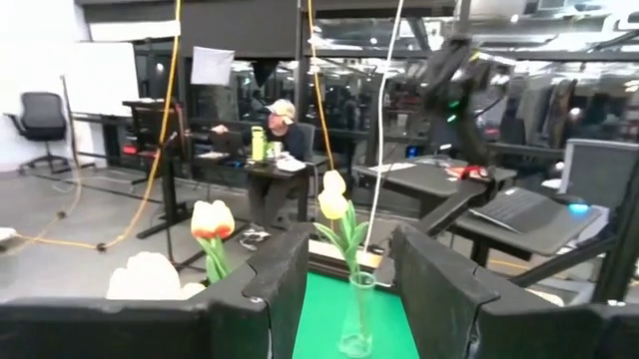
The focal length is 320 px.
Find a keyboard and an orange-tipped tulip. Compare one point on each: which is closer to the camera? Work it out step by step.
Keyboard: pixel (520, 209), depth ~ 108.8 cm
Orange-tipped tulip: pixel (212, 219), depth ~ 36.5 cm
Compare the depths: 36.5 < 108.8
Closer to the camera: orange-tipped tulip
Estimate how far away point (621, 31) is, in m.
2.83
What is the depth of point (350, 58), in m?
3.36
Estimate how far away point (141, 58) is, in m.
3.52
